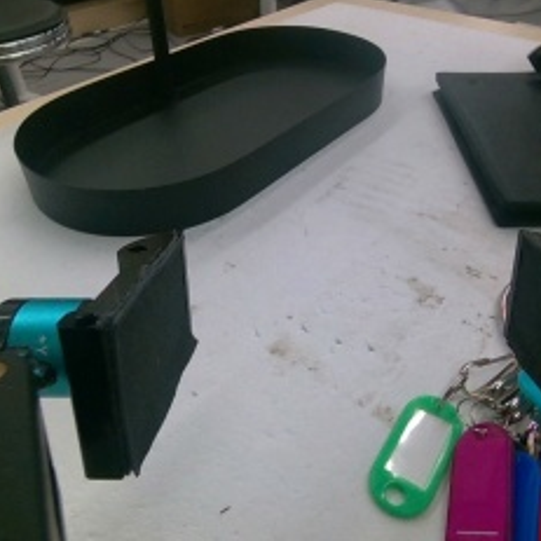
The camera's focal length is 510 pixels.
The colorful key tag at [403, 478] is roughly 2 centimeters across.
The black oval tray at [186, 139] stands 3 centimeters high.
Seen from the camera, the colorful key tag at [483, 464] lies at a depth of 16 centimeters.
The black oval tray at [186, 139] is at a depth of 36 centimeters.
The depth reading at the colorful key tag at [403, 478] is 17 centimeters.
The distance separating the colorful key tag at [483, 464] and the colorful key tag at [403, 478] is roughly 3 centimeters.
